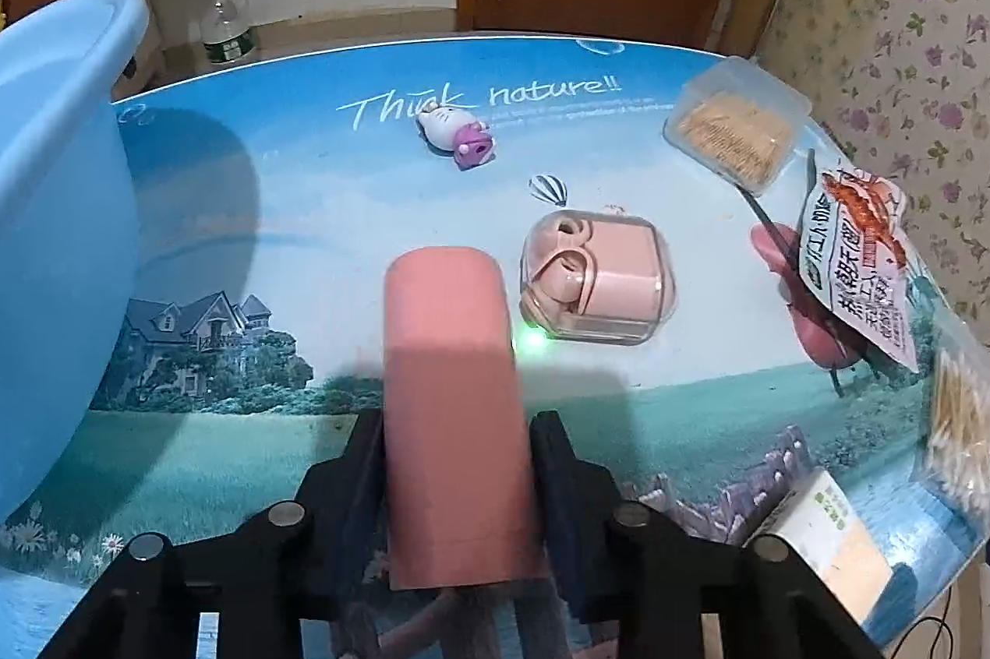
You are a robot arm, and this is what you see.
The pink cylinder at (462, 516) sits 9 centimetres from the camera.
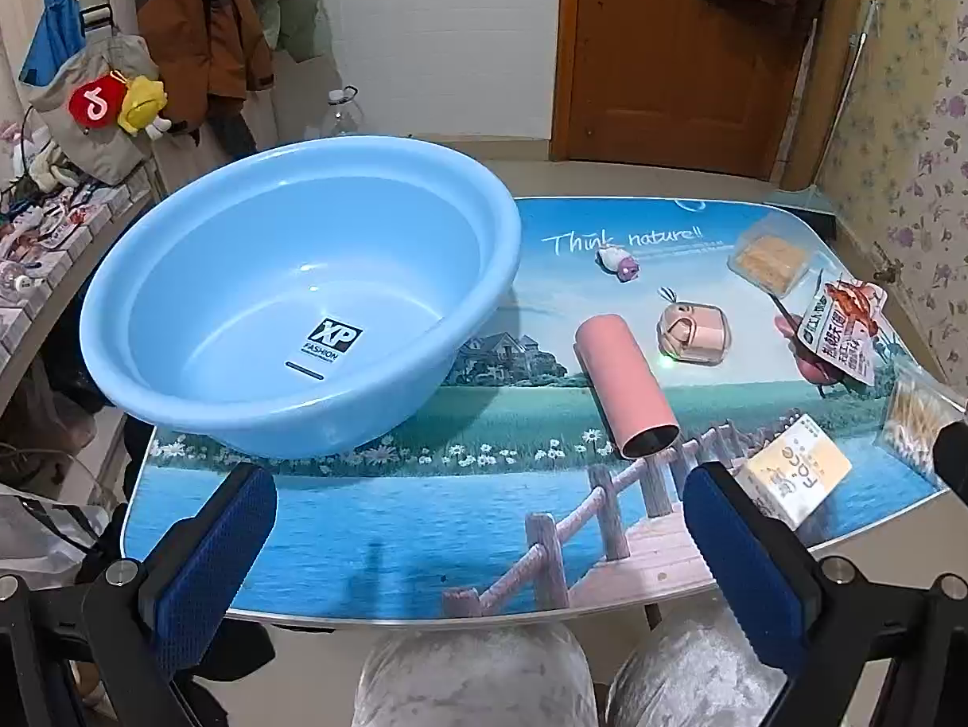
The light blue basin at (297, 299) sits 36 centimetres from the camera.
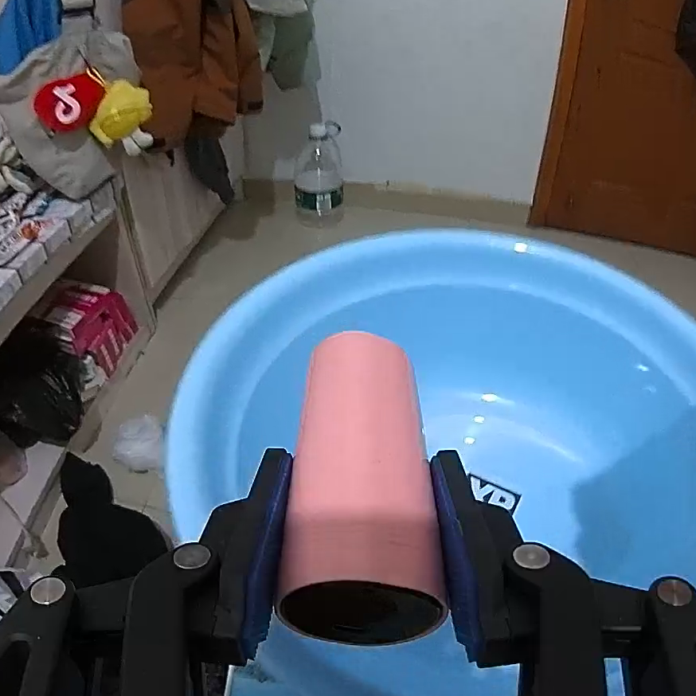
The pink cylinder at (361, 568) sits 9 centimetres from the camera.
